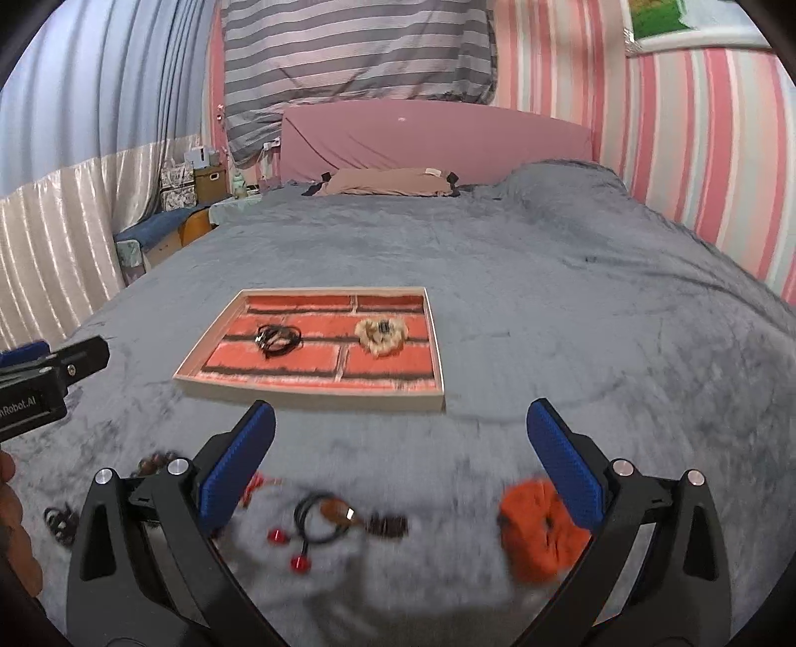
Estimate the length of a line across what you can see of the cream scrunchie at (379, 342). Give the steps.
Physical size ~ 6.5 cm
Edge pixels: (359, 338), (406, 337)
Apparent size = sqrt((406 - 359)**2 + (338 - 337)**2) = 47 px
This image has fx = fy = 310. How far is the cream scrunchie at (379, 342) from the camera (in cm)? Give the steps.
Distance from the camera = focal length * physical size / apparent size = 310 * 6.5 / 47 = 42.9 cm
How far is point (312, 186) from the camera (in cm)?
154.1
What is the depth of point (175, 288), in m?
0.580
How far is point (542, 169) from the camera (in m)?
1.379
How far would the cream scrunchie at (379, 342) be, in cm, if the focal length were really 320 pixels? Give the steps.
Distance from the camera = focal length * physical size / apparent size = 320 * 6.5 / 47 = 44.3 cm
